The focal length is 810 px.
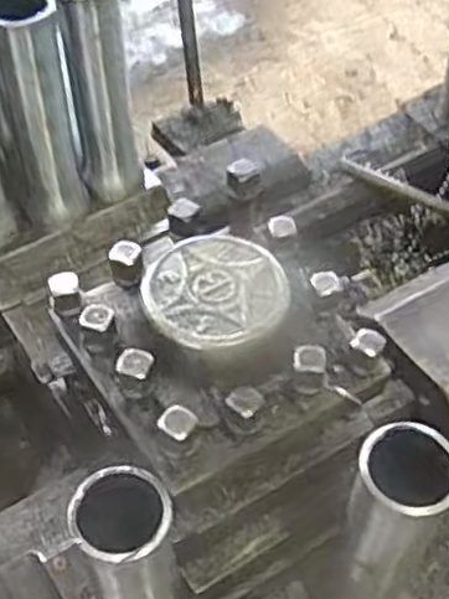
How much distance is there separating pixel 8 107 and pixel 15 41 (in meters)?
0.054

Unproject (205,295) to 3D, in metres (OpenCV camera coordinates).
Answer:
(-0.011, -0.002, 0.451)

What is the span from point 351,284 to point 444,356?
0.229 m

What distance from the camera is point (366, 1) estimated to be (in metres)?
2.575

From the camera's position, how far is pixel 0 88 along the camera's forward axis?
1.992 feet

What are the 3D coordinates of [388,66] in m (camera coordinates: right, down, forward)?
(0.466, -0.660, 2.360)

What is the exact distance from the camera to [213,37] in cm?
248.3

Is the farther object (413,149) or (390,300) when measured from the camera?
(413,149)

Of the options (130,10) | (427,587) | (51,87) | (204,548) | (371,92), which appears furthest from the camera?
(130,10)

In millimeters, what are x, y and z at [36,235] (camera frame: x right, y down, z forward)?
(-162, -55, 701)

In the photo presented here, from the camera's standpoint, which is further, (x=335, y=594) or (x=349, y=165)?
(x=349, y=165)

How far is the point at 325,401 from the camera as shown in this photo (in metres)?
0.465

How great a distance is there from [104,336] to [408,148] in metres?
0.568

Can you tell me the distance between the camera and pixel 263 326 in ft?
1.441

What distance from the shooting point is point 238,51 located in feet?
8.007

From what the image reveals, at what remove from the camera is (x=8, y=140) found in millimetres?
639

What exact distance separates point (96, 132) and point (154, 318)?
29.5 centimetres

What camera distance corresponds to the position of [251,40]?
2.467 meters

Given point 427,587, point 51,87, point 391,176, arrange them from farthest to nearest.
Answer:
point 391,176, point 51,87, point 427,587

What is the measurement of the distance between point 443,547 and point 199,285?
0.931ft

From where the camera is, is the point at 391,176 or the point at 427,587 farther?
the point at 391,176

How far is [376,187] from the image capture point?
2.820 feet

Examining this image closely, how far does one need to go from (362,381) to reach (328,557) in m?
0.145
